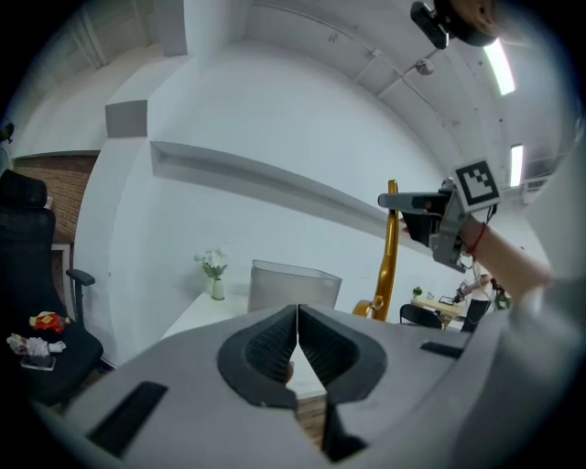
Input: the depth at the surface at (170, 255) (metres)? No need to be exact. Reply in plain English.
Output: 0.62 m from the camera.
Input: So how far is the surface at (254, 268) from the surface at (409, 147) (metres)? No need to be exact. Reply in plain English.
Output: Around 2.20 m, point to point.
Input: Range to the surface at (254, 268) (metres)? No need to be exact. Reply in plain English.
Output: Looks like 0.45 m.
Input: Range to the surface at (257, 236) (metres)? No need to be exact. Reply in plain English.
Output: 0.79 m or so.
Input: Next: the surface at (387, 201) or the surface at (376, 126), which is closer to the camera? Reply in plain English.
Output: The nearer one is the surface at (387, 201).
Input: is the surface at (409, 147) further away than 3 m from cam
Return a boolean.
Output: False
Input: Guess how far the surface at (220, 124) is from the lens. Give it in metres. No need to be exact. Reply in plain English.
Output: It's roughly 0.59 m from the lens.
